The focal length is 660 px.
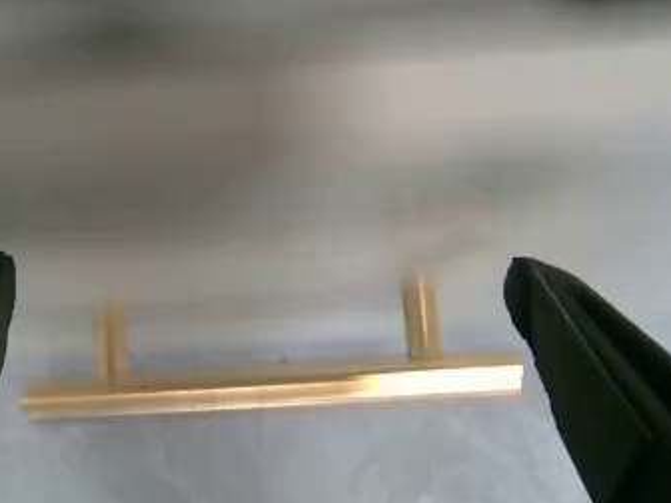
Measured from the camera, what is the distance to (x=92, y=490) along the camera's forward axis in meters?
0.597

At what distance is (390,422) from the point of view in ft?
2.092

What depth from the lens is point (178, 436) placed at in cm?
61.6

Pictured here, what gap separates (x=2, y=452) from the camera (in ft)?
1.954

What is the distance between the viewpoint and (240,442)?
2.034 feet

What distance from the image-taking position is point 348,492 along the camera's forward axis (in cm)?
61.9

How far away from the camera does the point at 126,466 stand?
60.5 centimetres

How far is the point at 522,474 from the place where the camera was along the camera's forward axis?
0.637 m

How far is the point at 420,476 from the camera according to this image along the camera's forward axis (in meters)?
0.628

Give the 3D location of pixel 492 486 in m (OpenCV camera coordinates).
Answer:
(0.144, 0.222, 0.632)
